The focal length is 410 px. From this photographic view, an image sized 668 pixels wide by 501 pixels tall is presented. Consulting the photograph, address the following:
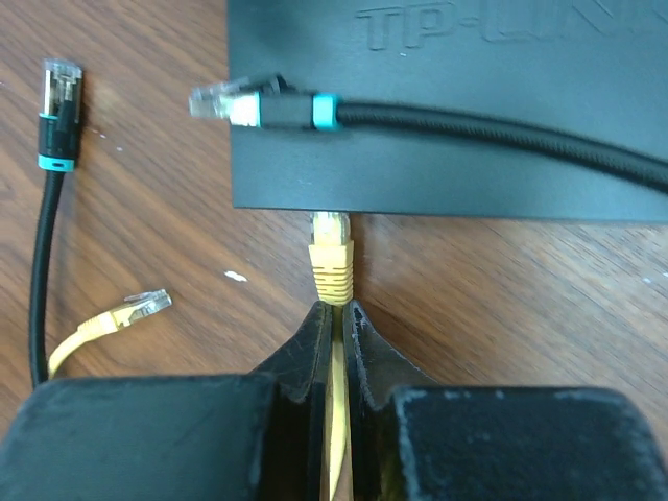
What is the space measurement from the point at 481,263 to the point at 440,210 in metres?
0.033

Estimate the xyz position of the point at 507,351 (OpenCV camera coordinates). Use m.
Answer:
(0.056, 0.032, 0.138)

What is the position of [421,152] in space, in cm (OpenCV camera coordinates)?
(2.1, -2.8, 10.9)

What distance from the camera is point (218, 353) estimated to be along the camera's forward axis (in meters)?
0.175

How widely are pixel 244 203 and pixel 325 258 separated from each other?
3.1 centimetres

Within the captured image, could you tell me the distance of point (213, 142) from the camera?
0.157m

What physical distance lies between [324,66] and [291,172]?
0.100 feet

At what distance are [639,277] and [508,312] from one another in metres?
0.039

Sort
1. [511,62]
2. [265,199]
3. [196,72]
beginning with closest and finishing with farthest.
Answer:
[511,62], [265,199], [196,72]

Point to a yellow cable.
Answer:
(334, 428)

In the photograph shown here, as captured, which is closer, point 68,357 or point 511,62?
point 511,62

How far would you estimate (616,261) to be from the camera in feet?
0.405

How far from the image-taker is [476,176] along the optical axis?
0.106 metres

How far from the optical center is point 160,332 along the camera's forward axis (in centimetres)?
18.2

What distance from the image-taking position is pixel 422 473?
0.099ft

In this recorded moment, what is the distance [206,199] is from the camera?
6.41 inches

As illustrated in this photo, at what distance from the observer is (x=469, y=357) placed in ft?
0.467

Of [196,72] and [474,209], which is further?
[196,72]
